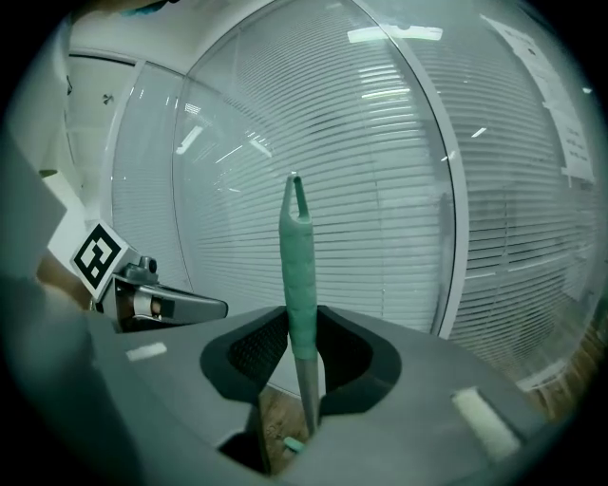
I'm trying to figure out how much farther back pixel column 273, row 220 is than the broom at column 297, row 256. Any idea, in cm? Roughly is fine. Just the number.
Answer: 35
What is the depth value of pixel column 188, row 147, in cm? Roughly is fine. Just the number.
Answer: 60
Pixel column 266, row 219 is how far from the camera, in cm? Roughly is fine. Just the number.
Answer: 45
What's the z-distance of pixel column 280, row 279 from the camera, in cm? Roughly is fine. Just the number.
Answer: 47
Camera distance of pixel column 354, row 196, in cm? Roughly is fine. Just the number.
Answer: 33
